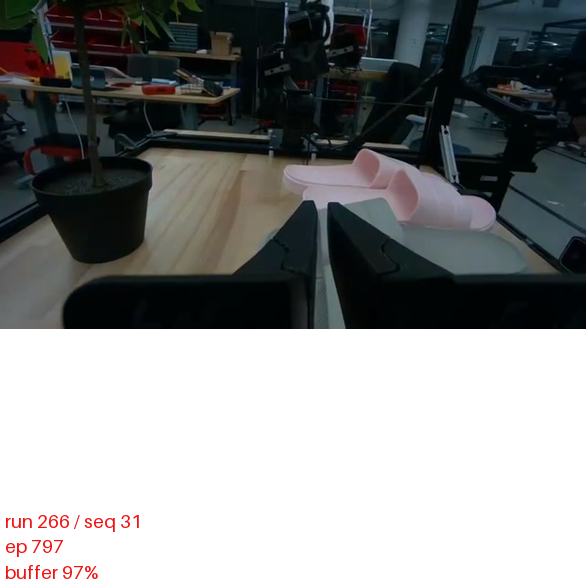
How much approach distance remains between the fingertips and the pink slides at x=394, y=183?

Around 0.281 m to go.

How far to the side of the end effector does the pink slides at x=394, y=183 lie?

My estimate is 0.126 m right.

